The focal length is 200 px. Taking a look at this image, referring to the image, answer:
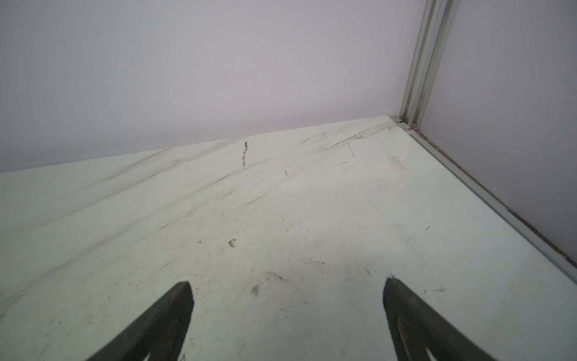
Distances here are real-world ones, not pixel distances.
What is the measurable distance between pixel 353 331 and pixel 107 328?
0.20 m

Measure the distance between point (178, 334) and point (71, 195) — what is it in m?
0.36

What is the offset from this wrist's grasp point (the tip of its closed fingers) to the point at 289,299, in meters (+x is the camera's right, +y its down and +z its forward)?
(0.005, 0.048, 0.077)

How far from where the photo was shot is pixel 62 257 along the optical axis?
225 mm

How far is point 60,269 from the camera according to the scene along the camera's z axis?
0.21m

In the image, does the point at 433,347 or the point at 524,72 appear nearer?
the point at 433,347

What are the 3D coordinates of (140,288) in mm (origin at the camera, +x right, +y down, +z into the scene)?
(-136, 101, 191)

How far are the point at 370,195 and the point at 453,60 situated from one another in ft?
0.79

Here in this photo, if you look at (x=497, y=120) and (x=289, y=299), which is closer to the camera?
(x=289, y=299)

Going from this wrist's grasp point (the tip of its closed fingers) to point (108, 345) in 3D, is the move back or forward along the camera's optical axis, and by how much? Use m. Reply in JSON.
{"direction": "back", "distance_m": 0.032}

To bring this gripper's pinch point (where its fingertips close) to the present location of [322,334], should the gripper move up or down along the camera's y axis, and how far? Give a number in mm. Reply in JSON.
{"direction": "down", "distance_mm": 62}

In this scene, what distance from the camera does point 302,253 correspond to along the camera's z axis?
7.93 inches

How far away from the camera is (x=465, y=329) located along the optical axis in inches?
5.75

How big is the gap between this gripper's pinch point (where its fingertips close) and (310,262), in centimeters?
10.6

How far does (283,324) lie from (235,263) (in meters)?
0.07

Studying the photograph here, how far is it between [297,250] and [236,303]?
0.07 meters

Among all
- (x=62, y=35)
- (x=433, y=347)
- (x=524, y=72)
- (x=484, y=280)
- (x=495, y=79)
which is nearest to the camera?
(x=433, y=347)

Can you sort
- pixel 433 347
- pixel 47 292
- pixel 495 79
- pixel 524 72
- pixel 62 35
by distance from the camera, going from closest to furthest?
pixel 433 347 → pixel 47 292 → pixel 524 72 → pixel 495 79 → pixel 62 35

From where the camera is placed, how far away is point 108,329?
16.8 cm

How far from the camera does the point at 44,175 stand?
0.36 meters

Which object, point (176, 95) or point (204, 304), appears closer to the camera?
point (204, 304)

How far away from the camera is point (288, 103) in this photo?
15.13 inches

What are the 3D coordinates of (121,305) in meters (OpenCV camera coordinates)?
(-0.147, 0.110, 0.181)

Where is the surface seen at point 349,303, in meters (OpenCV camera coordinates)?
(0.052, 0.098, 0.165)

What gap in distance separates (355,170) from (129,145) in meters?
0.42

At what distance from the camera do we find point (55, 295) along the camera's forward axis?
0.636 ft

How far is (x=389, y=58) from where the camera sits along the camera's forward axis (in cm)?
35.6
